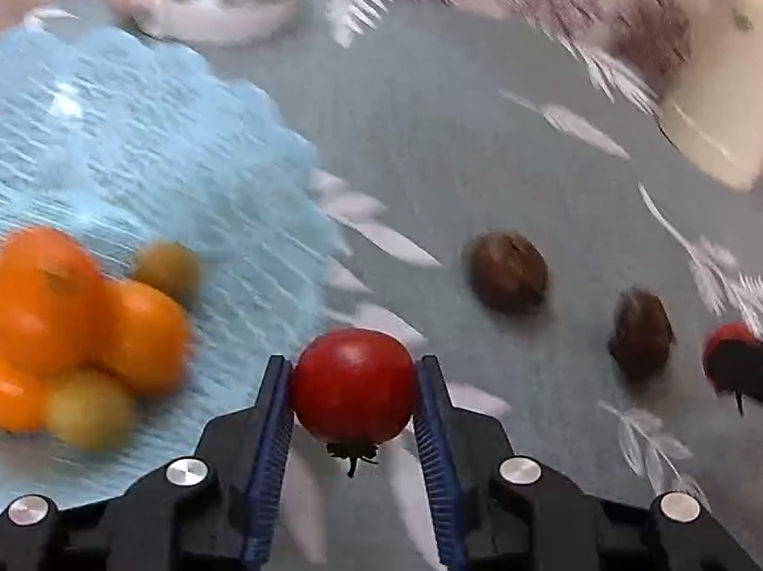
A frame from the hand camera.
[request] If the aim is to nudge the cream flask so it ends up nearer the red tomato at column 353, row 385, should the gripper contact the cream flask on its right or left side from the camera's perspective?
[reply] Right
[request] Would turning the camera right swing it away from or toward the cream flask?
[reply] Toward
